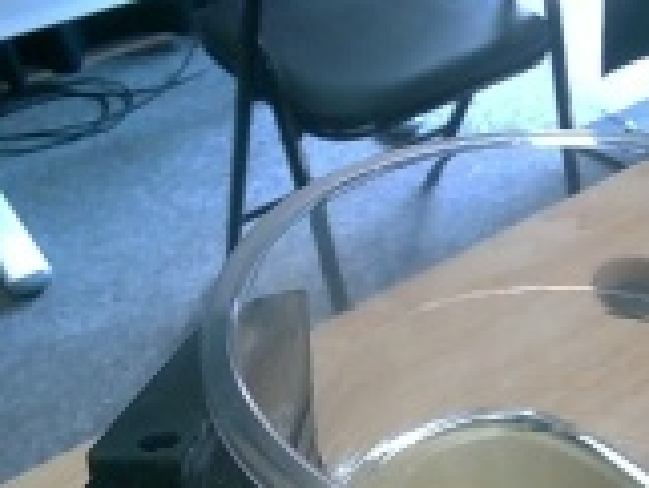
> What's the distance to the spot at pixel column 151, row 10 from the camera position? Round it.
roughly 221 cm
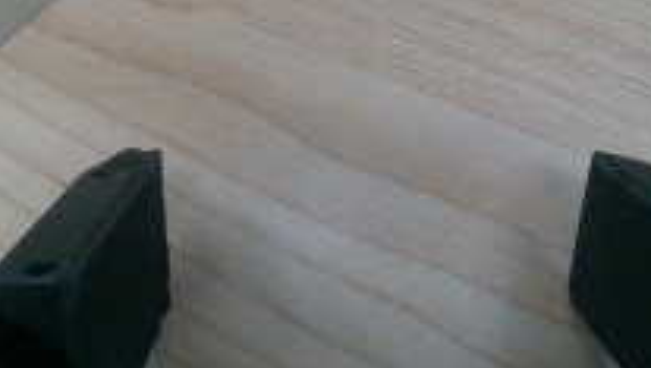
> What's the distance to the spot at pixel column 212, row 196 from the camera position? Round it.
roughly 11 cm
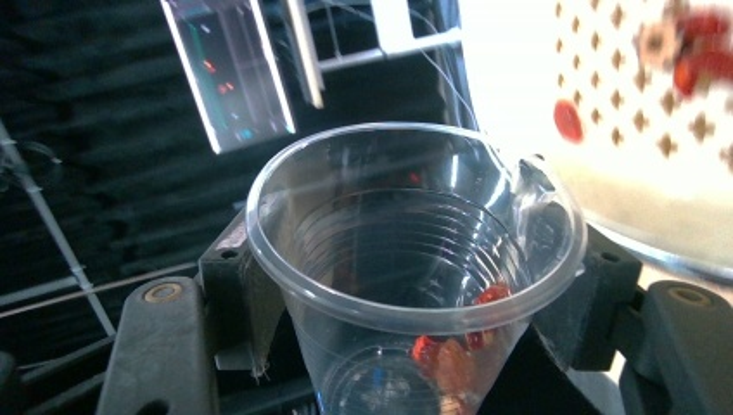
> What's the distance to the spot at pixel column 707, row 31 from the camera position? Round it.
roughly 9 cm
